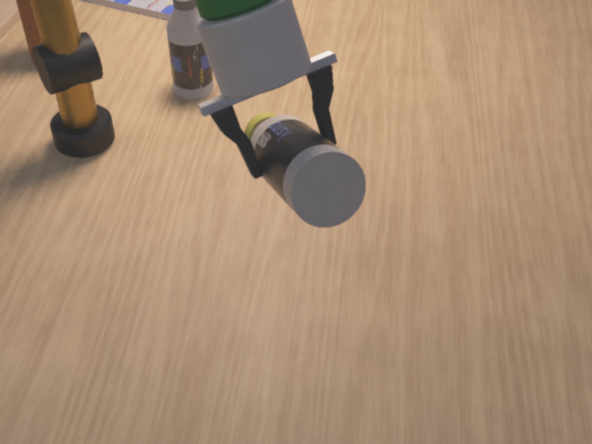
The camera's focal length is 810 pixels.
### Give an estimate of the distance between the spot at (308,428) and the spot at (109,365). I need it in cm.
19.9

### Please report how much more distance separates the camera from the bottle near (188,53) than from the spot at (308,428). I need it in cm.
31.6

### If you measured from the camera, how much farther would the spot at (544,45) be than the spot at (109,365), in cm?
41.2

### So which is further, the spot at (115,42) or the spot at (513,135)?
spot at (115,42)

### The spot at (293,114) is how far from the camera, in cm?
105.8

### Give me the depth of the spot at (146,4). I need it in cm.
124.4

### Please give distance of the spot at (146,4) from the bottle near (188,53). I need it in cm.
25.8

